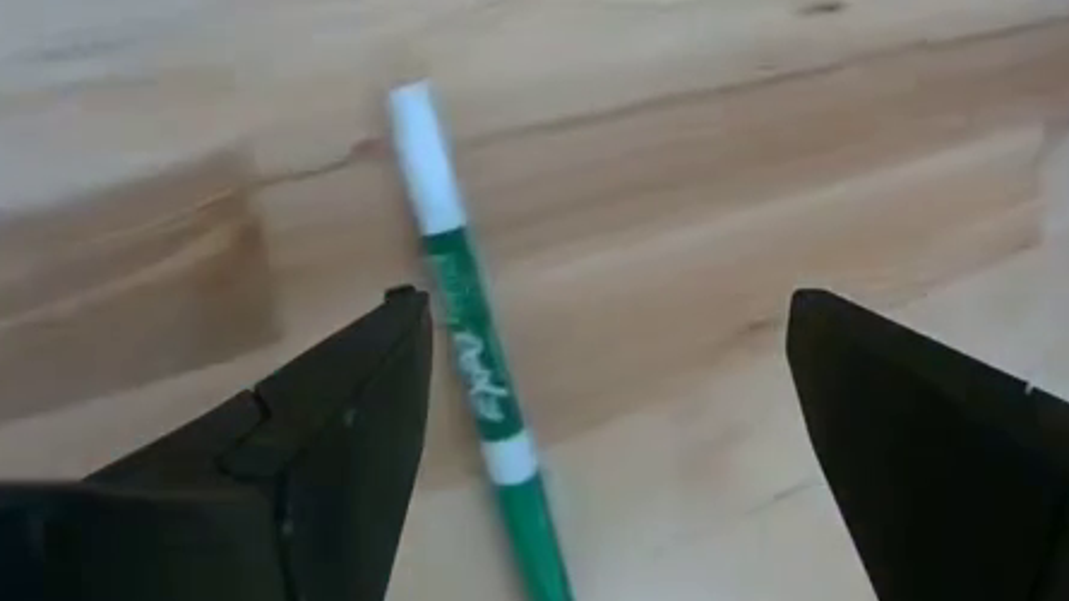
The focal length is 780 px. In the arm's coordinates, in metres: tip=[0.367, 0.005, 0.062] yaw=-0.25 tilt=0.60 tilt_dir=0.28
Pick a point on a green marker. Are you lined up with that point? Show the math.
Green marker: pixel (464, 340)
Spot straight below the gripper: (447, 272)
Error right in the picture ~ 0.005 m
Error up in the picture ~ -0.015 m
Picture right, in the arm's axes = (cos(yaw), sin(yaw)) = (cos(-0.25), sin(-0.25)) = (0.969, -0.247)
Picture up, in the arm's axes = (-sin(yaw), cos(yaw)) = (0.247, 0.969)
Move = error right * picture right + error up * picture up = 0.005 * (0.969, -0.247) + (-0.015) * (0.247, 0.969) = (0.001, -0.016) m
New position = tip + move = (0.367, 0.005) + (0.001, -0.016) = (0.368, -0.011) m
Distance to move = sqrt(0.001**2 + (-0.016)**2) = 0.016 m
Lined up (within 0.02 m)? 0.016 < 0.02, so yes
